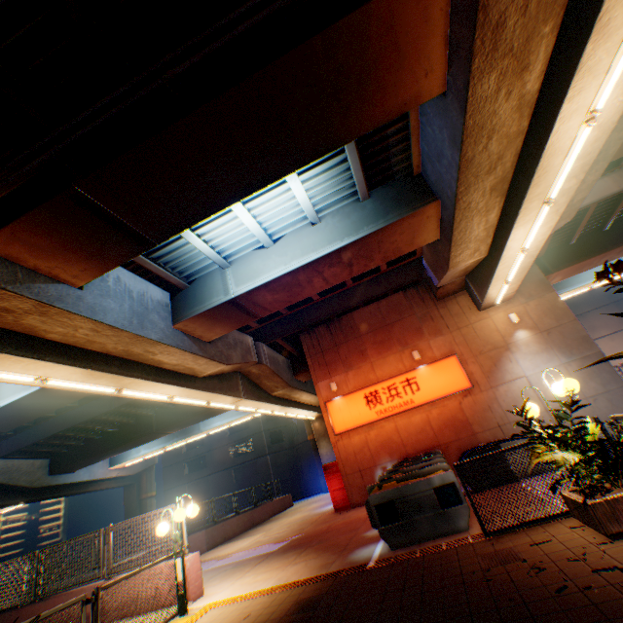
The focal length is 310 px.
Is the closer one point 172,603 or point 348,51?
point 348,51

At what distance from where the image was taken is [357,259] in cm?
1072

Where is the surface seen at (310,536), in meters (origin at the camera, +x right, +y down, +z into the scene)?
(-0.05, 7.66, 10.59)

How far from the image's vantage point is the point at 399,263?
14.8m

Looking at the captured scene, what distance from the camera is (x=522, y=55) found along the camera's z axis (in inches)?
206

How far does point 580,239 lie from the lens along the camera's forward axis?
1786 cm

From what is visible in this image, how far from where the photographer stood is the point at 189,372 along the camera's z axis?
12.9 meters

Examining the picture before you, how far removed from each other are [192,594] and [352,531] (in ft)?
14.8

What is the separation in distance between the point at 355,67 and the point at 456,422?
13602mm

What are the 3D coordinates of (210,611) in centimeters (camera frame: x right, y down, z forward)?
(-206, 615, 638)

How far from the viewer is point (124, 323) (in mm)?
8953

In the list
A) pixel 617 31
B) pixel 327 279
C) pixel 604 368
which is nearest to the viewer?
pixel 617 31

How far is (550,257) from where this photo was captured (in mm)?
18078

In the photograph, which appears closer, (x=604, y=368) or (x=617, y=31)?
(x=617, y=31)

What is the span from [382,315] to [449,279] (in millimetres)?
3927

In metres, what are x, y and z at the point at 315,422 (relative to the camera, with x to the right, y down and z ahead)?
(0.41, 10.39, 29.05)

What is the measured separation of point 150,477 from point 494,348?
119ft

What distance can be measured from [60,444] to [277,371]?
20.1 metres

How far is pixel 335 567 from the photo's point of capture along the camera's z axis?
21.7ft

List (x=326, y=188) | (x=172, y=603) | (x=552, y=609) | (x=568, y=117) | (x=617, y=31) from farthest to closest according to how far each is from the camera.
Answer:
(x=326, y=188) > (x=172, y=603) > (x=568, y=117) > (x=617, y=31) > (x=552, y=609)

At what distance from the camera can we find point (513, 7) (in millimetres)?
4547

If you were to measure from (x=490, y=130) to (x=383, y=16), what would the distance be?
3.11 metres

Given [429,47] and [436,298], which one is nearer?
[429,47]
